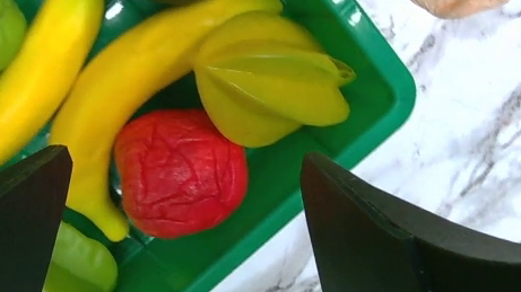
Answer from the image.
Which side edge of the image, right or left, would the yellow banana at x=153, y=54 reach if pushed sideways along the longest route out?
Right.
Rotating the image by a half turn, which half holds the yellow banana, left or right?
Right.
